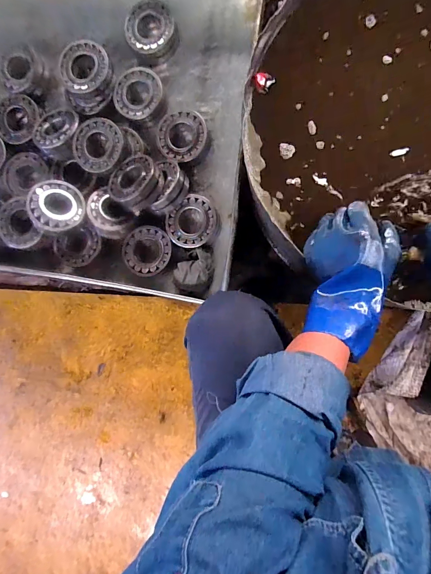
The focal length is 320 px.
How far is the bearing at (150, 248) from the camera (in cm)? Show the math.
Opposite edges: (146, 225), (146, 277)
True span: about 11.5 cm
Span in the image = 277 - 225 = 52 px
Distance from the camera = focal length * true span / span in the image = 320 * 11.5 / 52 = 70.8 cm
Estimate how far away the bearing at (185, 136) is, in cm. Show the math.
Opposite edges: (156, 138), (208, 138)
True span: about 11.5 cm
Span in the image = 208 - 156 = 52 px
Distance from the camera = focal length * true span / span in the image = 320 * 11.5 / 52 = 70.8 cm
